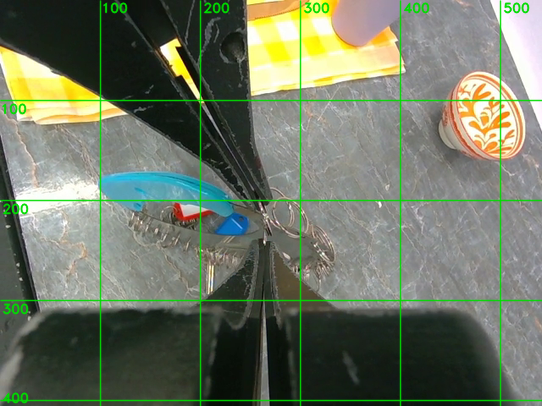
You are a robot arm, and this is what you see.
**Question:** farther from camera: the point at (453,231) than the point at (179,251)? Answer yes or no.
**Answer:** yes

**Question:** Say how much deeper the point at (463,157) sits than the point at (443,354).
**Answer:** approximately 42.0 cm

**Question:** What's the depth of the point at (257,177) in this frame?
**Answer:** approximately 13.6 cm

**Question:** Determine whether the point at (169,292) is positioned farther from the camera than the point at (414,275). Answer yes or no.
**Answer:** no

